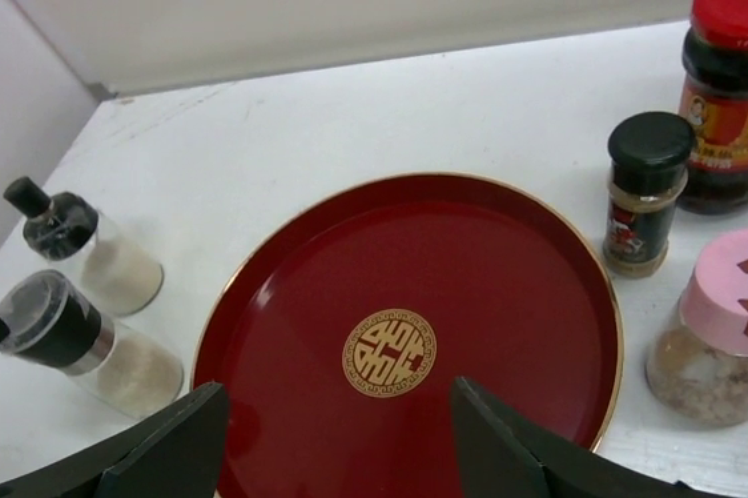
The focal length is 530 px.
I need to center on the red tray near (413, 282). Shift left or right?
right
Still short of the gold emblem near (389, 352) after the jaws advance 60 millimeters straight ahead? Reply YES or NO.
YES.
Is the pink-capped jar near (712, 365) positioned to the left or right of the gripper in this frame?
right
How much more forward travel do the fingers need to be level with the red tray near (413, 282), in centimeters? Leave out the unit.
20.1
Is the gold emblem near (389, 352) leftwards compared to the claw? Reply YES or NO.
NO.
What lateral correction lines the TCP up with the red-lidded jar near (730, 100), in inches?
right: 8.2
